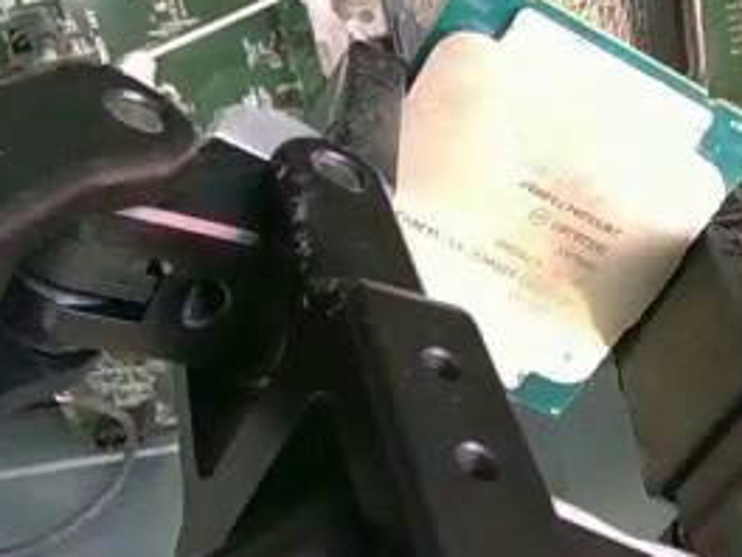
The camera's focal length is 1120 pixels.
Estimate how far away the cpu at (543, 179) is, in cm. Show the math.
True size ≈ 4.4 cm
Endpoints: (416, 75), (668, 282)
Size in pixels = sqrt((668 - 416)^2 + (282 - 75)^2) = 326 px
Distance from the camera = focal length * true size / size in pixels = 1120 * 4.4 / 326 = 15.1 cm
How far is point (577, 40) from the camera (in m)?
0.135
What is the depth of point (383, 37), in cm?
26.1
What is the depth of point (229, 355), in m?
0.109
